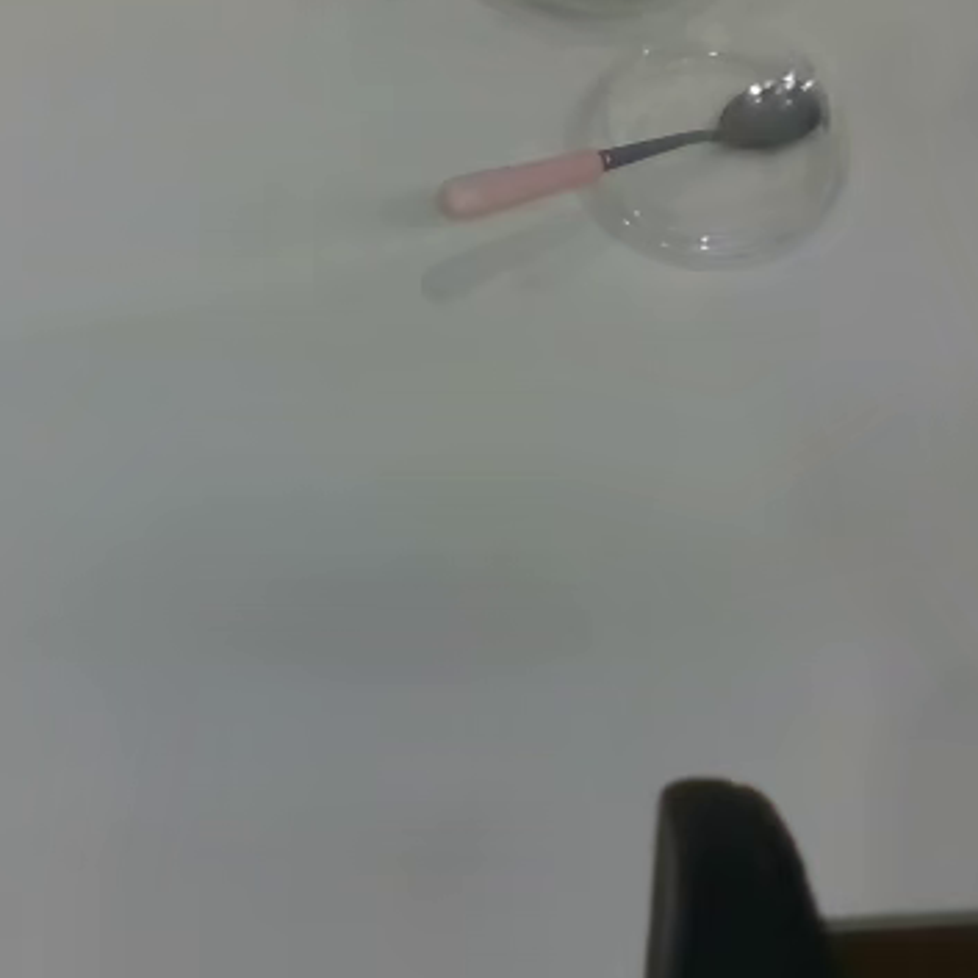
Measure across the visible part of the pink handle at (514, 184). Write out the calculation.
True size ≈ 5.4 cm
Opposite edges: (440, 203), (601, 163)
Size in the image = sqrt((601 - 440)^2 + (203 - 163)^2) = 166 px
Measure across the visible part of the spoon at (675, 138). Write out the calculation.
True size ≈ 13.2 cm
Opposite edges: (438, 198), (820, 103)
Size in the image = sqrt((820 - 438)^2 + (198 - 103)^2) = 394 px
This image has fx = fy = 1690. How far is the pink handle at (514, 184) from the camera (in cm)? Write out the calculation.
Depth = focal length * true size / size in the image = 1690 * 5.4 / 166 = 55.0 cm
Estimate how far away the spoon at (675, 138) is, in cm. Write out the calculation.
Depth = focal length * true size / size in the image = 1690 * 13.2 / 394 = 56.6 cm
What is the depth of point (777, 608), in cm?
49.8
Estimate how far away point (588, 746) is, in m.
0.48
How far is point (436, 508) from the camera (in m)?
0.51
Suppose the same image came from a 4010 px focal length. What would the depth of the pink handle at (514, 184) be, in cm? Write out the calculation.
Depth = focal length * true size / size in the image = 4010 * 5.4 / 166 = 130.4 cm
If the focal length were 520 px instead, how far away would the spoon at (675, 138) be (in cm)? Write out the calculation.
Depth = focal length * true size / size in the image = 520 * 13.2 / 394 = 17.4 cm
